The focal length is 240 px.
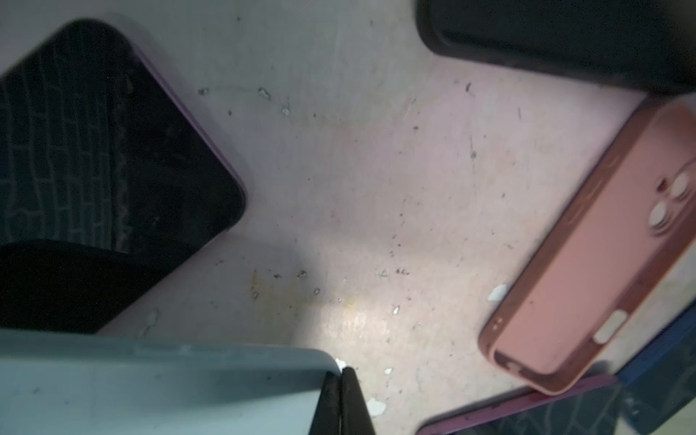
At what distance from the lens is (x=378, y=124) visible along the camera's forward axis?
3.98 inches

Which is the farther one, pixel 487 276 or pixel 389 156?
pixel 487 276

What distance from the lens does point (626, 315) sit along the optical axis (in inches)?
5.98

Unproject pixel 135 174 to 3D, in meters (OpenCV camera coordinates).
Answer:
(-0.070, -0.021, 0.084)

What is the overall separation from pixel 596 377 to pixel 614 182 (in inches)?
4.95

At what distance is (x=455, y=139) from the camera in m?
0.108

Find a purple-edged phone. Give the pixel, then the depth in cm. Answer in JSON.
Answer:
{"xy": [112, 150], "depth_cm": 8.1}

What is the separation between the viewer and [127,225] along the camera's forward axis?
90 millimetres

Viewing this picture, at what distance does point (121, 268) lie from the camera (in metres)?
0.094

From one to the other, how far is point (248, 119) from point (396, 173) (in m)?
0.064

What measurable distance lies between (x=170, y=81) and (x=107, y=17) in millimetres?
23

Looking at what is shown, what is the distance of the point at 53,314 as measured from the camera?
9.5cm

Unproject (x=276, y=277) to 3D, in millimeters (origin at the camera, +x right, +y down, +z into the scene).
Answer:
(-28, 17, 110)

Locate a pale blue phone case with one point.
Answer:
(158, 388)

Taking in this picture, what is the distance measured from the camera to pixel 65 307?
0.095 meters

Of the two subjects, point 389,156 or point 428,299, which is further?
point 428,299

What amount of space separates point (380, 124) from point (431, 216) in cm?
4.7

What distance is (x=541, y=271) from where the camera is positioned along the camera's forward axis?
130mm
